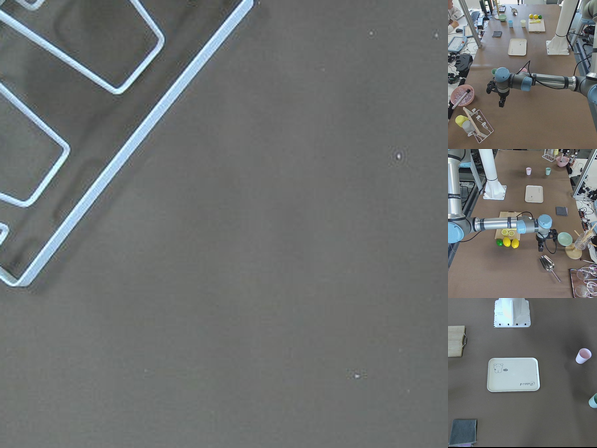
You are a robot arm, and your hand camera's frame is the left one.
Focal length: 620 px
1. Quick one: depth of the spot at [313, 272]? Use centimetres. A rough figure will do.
36 centimetres from the camera.
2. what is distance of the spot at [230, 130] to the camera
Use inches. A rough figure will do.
15 inches, roughly.
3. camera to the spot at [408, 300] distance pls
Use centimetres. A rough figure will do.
Looks like 35 centimetres.
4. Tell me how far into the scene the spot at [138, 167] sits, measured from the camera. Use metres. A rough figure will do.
Somewhere near 0.38 metres.
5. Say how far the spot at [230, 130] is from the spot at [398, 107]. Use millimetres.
That's roughly 101 millimetres.
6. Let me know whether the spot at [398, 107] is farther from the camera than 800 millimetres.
No
